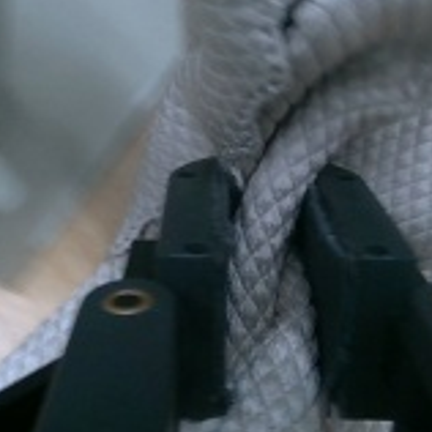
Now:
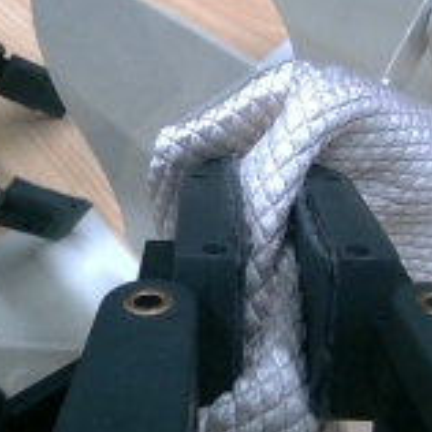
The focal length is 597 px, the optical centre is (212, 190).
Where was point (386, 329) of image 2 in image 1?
on the gripper
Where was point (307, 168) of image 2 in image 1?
moved
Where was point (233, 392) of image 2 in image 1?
moved
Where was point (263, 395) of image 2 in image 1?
moved
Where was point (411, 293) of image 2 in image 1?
on the gripper
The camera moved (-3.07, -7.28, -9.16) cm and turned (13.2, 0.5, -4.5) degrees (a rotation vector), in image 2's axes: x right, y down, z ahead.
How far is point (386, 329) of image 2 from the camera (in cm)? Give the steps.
Match in image 1: it moves with the camera, so can't triangulate
Depth: about 7.2 cm
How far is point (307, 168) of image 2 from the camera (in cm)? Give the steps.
Match in image 1: it moved, so can't triangulate
Depth: about 10.1 cm
